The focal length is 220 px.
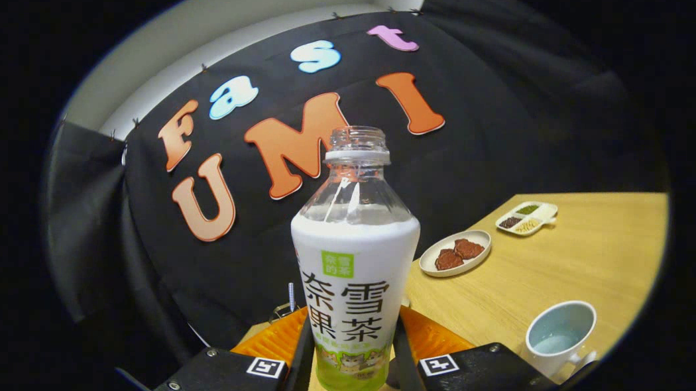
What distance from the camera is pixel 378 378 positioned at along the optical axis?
93 millimetres

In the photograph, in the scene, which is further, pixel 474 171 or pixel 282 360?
pixel 474 171

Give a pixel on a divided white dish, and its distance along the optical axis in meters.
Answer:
(528, 218), 0.415 meters

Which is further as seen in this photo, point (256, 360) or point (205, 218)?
point (205, 218)

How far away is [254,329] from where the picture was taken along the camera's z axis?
0.569m

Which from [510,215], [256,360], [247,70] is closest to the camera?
[256,360]

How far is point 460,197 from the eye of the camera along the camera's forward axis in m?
0.650

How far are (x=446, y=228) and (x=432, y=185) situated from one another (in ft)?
0.533

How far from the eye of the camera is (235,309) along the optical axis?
0.617 m

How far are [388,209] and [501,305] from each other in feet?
1.079

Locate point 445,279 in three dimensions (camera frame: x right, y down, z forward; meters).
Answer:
(0.206, 0.198, 0.389)

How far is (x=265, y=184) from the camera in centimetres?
63.8

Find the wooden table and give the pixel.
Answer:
(586, 269)

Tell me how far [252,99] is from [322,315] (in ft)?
2.784

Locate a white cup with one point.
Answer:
[560,338]

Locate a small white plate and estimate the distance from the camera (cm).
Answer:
(455,253), 46.7 cm

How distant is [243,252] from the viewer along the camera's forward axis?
0.628m

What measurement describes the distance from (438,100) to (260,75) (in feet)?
2.296

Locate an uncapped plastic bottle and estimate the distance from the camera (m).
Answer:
(354, 281), 0.077 m

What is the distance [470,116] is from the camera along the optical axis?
26.72 inches

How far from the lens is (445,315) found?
0.287 meters

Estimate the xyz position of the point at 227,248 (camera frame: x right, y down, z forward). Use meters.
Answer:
(-0.409, 0.195, 0.630)
